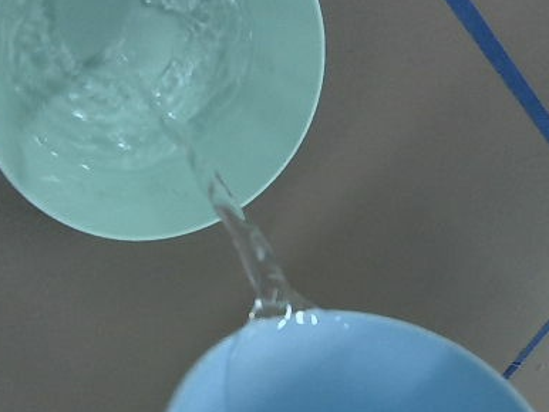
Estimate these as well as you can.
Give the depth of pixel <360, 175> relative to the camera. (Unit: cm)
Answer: Approximately 33.2 centimetres.
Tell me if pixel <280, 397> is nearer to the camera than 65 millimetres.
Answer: No.
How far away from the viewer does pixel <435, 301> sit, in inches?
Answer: Approximately 15.7 inches.
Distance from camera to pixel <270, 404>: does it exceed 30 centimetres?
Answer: No.
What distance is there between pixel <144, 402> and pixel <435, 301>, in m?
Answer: Approximately 0.183 metres.
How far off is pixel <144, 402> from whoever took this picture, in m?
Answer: Approximately 0.324 metres.
